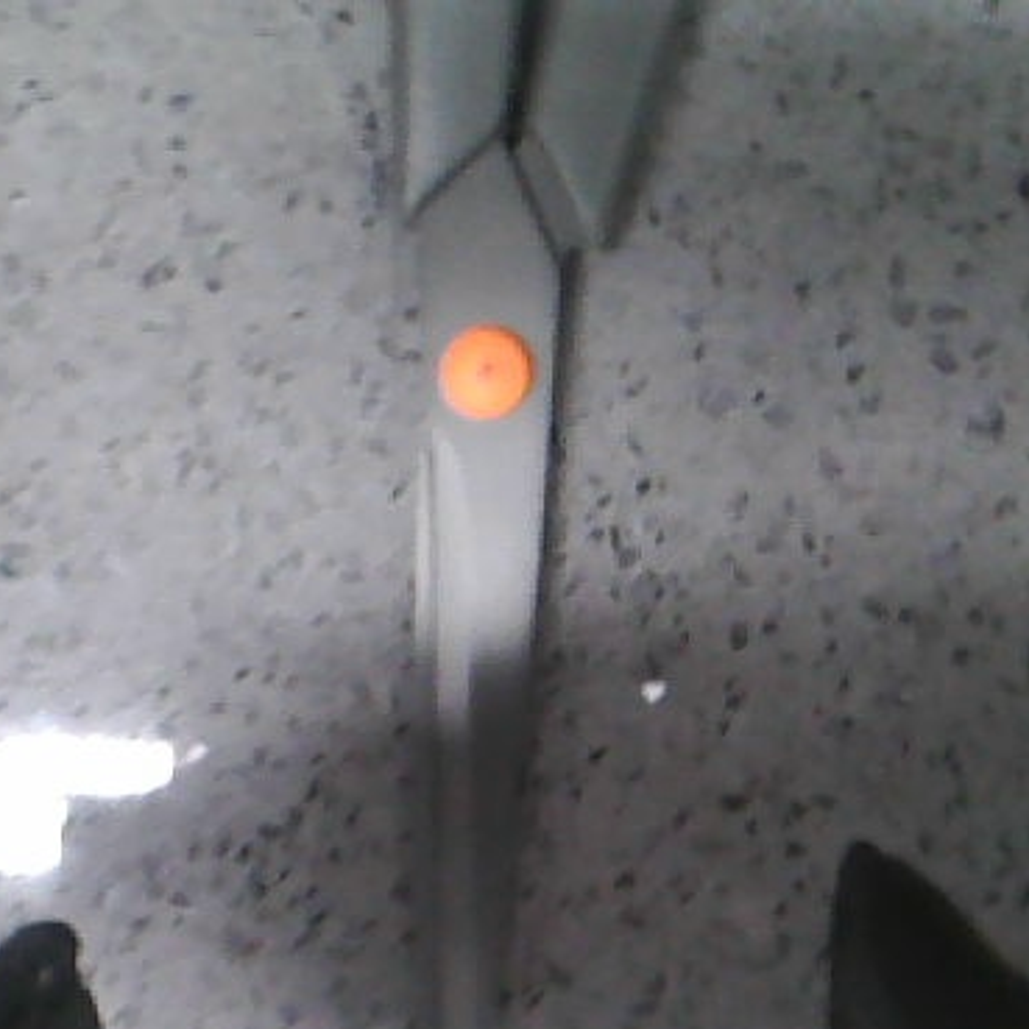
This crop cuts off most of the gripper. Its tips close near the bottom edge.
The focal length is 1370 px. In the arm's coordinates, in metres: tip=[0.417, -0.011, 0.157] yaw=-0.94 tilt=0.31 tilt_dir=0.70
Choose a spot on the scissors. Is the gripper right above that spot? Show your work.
Scissors: at (525, 96)
Where the gripper would land: (485, 903)
Offset right in the picture ≈ 0.006 m
Offset up in the picture ≈ 0.088 m
Picture right, in the arm's axes = (cos(yaw), sin(yaw)) = (cos(-0.94), sin(-0.94)) = (0.590, -0.808)
Picture up, in the arm's axes = (-sin(yaw), cos(yaw)) = (0.808, 0.590)
Move = offset right × picture right + offset up × picture up = 0.006 × (0.590, -0.808) + 0.088 × (0.808, 0.590) = (0.075, 0.047) m
Goal = tip + move = (0.417, -0.011) + (0.075, 0.047) = (0.492, 0.036) m
Distance to move = √(0.075² + 0.047²) = 0.089 m
Lined up (within 0.02 m)? 0.089 ≥ 0.02, so no
